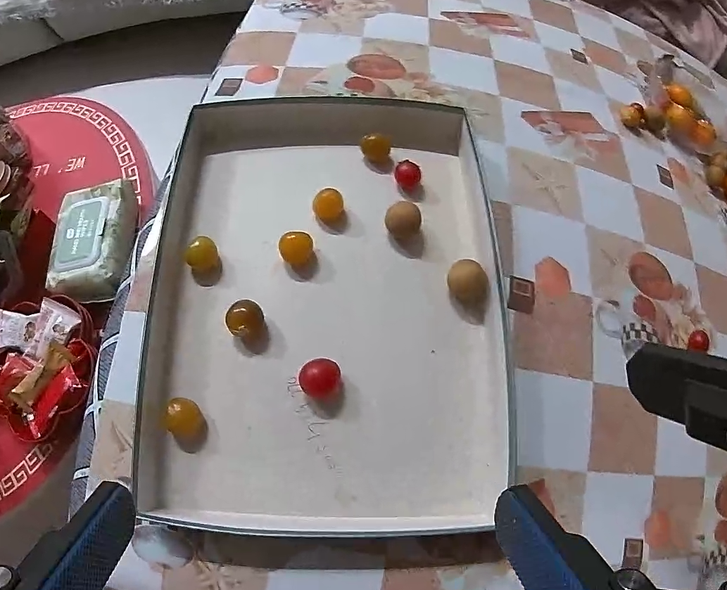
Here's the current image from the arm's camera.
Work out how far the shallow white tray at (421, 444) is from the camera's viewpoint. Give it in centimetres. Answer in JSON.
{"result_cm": 24.5}
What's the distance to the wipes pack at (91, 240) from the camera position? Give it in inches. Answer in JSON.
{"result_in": 17.0}
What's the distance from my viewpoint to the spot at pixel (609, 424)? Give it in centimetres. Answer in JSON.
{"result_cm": 26.2}
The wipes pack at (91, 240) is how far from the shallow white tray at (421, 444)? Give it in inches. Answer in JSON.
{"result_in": 16.8}
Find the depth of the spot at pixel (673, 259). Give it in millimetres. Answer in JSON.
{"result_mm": 320}
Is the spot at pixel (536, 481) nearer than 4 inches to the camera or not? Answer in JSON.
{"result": false}
